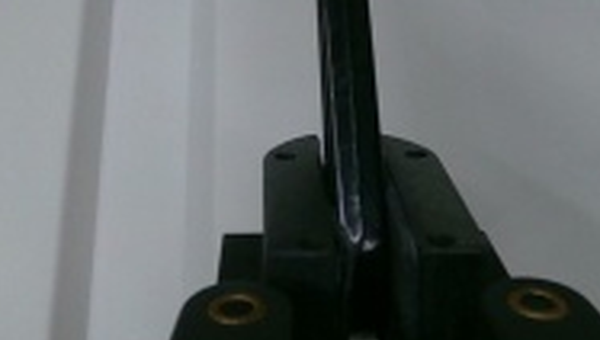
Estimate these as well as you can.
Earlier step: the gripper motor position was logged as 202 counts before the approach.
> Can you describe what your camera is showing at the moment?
I see black gripper parts at the bottom of the view, with brass-coloured rings at the lower left and lower right. A glossy dark bar rises from between the jaws to the top edge. Behind it is a plain, pale grey surface with darker vertical bands on the left.
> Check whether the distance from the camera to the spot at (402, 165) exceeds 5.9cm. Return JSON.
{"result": true}
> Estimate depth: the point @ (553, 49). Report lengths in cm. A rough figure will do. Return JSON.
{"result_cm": 17}
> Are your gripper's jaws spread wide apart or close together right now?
They are close together, with a dark bar between them.
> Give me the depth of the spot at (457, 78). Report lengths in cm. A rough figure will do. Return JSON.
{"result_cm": 17}
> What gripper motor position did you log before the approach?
202 counts
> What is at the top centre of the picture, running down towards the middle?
A long, shiny black bar
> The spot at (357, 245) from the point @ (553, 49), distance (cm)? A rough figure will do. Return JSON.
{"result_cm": 11}
